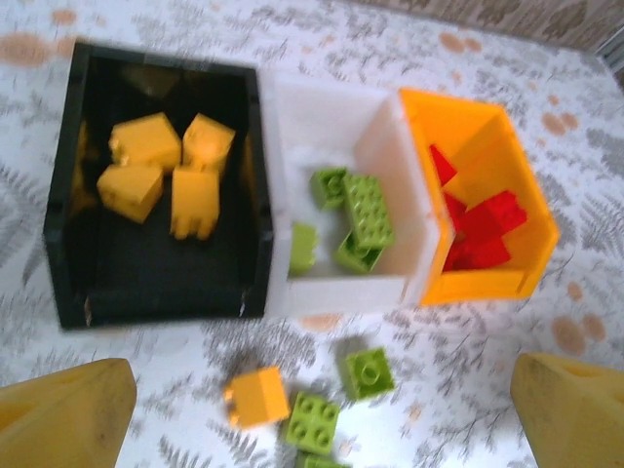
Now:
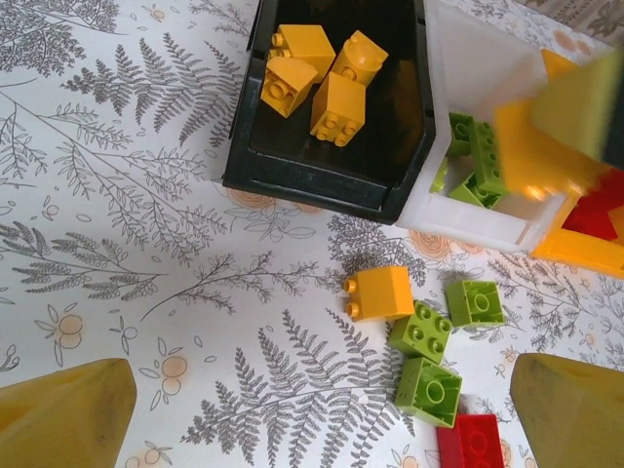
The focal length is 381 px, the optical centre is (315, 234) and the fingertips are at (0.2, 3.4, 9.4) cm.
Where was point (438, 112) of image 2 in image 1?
[276, 206]
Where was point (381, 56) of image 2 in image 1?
[226, 138]
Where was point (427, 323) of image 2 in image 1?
[311, 415]
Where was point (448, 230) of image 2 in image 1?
[322, 310]
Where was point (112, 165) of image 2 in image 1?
out of view
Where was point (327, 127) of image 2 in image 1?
[181, 228]
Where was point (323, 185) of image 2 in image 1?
[173, 306]
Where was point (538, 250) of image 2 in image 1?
[424, 300]
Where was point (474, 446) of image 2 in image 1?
out of view
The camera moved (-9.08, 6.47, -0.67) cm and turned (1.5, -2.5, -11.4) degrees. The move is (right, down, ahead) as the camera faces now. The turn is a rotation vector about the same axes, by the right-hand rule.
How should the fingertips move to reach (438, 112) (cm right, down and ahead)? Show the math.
Same point in image 1: (276, 206)
Lens distortion: small
Corrected for the turn = (276, 206) rotated by (-1.5, 2.5, 11.4) degrees = (298, 211)
Parallax in x = 298 - 438 = -140 px
Pixels from centre = 298 - 315 = -17 px
Depth = (focal length * move right - pixels from centre * move ahead) / parallax = (381 * (-9.08) - (-17) * (-0.67)) / (-140) = (-3459.48 - 11.39) / (-140) = -3470.87 / (-140) = 24.8 cm
Right of the camera = (x - centre x) * depth / focal length = (438 - 315) * 24.8 / 381 = 8.0 cm
Down from the camera = (y - centre y) * depth / focal length = (112 - 234) * 24.8 / 381 = -7.9 cm
Offset = (right, down, depth) - fingertips = (8.0, -7.9, 24.8) - (0.2, 3.4, 9.4) = (7.8, -11.3, 15.4) cm
Between the fingers? no
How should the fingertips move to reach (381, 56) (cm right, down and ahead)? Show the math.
Same point in image 1: (226, 138)
Lens distortion: small
Corrected for the turn = (226, 138) rotated by (-1.5, 2.5, 11.4) degrees = (263, 135)
Parallax in x = 263 - 381 = -118 px
Pixels from centre = 263 - 315 = -52 px
Depth = (focal length * move right - pixels from centre * move ahead) / parallax = (381 * (-9.08) - (-52) * (-0.67)) / (-118) = (-3459.48 - 34.84) / (-118) = -3494.32 / (-118) = 29.6 cm
Right of the camera ≈ 5.2 cm
Down from the camera ≈ -14.0 cm
Offset = (right, down, depth) - fingertips = (5.2, -14.0, 29.6) - (0.2, 3.4, 9.4) = (5.0, -17.4, 20.2) cm
Between the fingers? no
